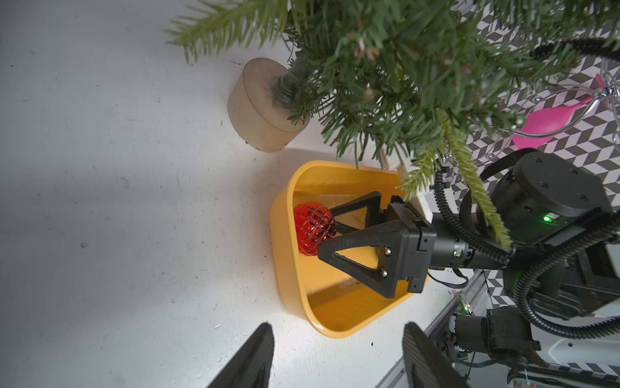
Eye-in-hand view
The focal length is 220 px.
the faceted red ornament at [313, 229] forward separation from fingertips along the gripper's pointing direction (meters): 0.129
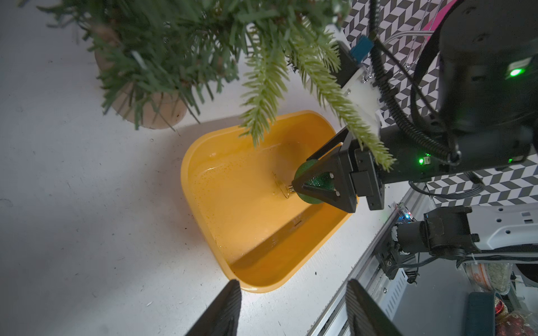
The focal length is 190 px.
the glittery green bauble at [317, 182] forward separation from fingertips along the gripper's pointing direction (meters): 0.133
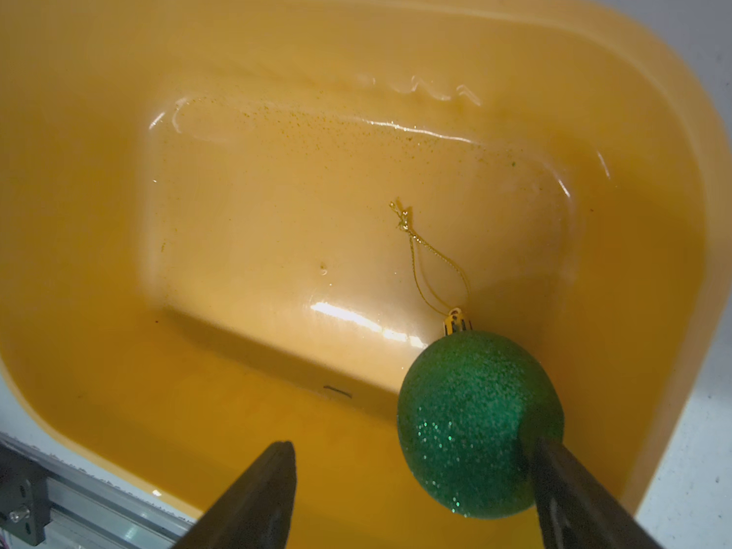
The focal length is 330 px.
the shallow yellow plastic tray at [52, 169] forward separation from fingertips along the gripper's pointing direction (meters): 0.080
